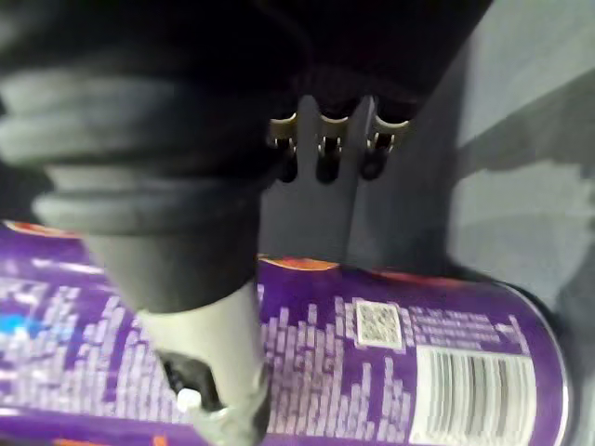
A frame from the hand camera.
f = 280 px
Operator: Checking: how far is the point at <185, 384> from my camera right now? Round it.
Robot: Depth: 6 cm.
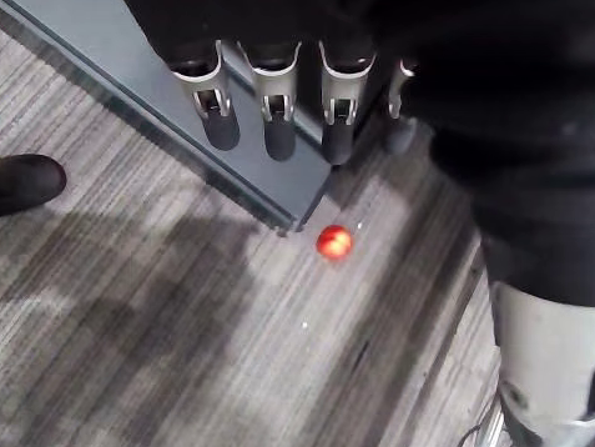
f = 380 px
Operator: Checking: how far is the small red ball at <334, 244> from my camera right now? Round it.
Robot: Depth: 65 cm.
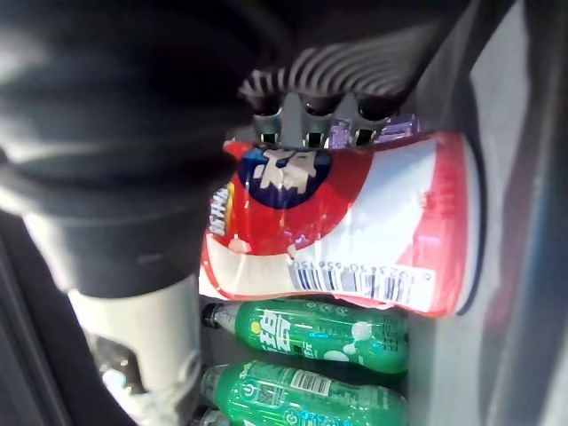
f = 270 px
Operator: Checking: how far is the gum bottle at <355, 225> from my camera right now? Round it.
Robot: Depth: 9 cm.
